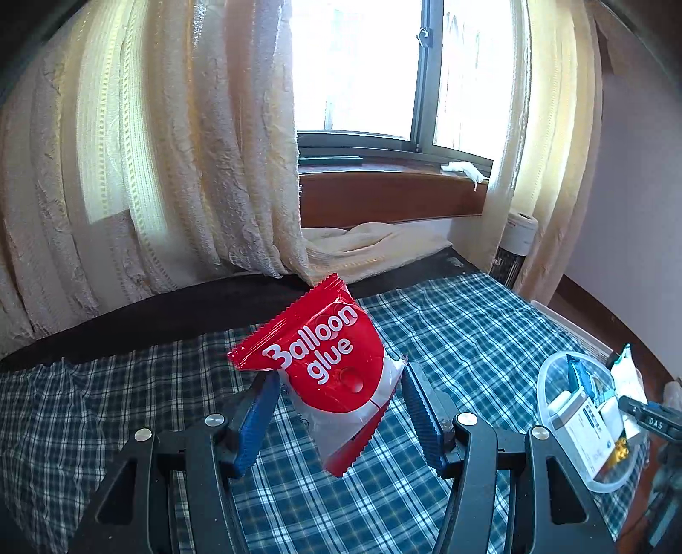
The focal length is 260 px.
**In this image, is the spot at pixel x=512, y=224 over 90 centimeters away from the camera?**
no

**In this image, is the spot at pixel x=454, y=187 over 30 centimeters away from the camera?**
yes

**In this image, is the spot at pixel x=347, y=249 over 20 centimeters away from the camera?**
yes

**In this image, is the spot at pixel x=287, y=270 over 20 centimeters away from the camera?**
yes

